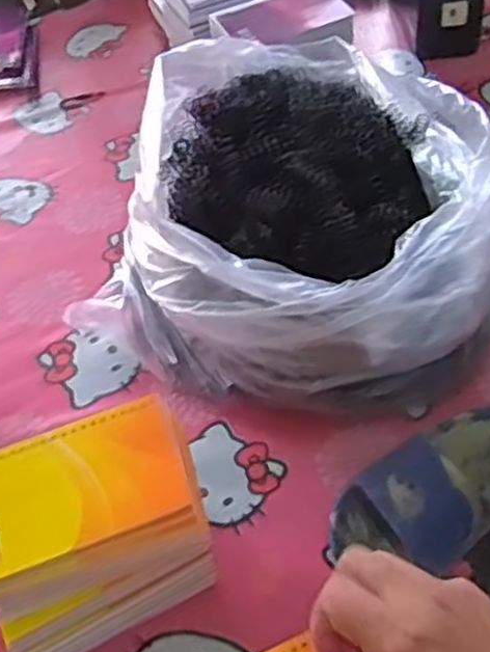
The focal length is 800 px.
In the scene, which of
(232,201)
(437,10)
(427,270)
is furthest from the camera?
(437,10)

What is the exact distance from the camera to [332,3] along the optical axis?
31.96 inches

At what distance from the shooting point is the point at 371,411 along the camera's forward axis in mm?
628

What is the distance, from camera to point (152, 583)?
0.537 m

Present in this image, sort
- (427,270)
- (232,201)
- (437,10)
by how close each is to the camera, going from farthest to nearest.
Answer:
1. (437,10)
2. (232,201)
3. (427,270)

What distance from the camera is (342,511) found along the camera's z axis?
575 millimetres

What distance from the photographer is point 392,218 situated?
0.589 meters

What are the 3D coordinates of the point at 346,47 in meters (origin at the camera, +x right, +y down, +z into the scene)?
(0.099, -0.273, 0.745)

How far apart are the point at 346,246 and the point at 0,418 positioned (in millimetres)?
322

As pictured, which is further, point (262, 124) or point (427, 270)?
point (262, 124)

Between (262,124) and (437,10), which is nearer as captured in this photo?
(262,124)

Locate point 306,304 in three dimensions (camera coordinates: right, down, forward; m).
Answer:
(0.042, -0.016, 0.532)

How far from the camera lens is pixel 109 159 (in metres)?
0.869

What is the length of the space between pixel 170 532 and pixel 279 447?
16.4 centimetres

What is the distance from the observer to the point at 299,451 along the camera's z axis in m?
0.626

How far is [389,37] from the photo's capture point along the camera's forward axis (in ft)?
3.200

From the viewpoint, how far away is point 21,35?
1023 millimetres

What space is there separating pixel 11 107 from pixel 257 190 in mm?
466

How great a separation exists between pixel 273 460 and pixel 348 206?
20.2 cm

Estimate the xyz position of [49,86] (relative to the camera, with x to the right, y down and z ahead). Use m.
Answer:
(-0.235, -0.291, 0.953)

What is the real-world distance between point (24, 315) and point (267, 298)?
0.293 metres

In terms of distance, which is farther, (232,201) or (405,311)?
(232,201)

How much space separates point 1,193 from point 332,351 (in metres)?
0.457
